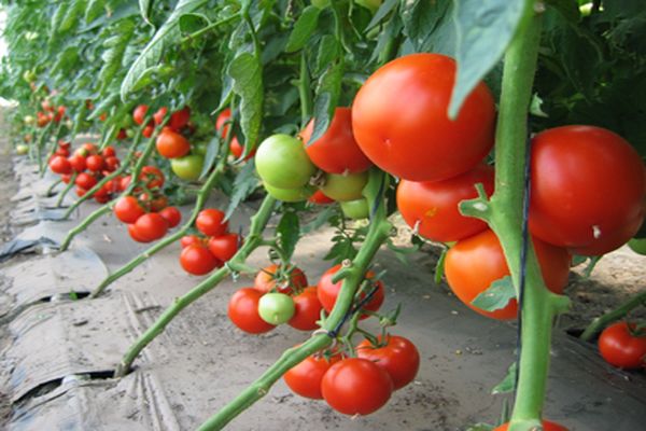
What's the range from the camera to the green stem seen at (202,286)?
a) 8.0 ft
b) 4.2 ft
b

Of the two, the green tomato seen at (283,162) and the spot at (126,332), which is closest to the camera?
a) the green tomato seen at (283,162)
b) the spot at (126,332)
a

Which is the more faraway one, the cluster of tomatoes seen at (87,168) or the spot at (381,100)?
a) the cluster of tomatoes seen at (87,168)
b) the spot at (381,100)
a

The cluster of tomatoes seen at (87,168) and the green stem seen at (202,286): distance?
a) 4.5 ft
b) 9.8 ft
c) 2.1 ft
a

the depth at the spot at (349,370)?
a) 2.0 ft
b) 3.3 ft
b

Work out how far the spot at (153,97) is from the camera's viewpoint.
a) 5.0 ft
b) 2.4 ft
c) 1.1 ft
a

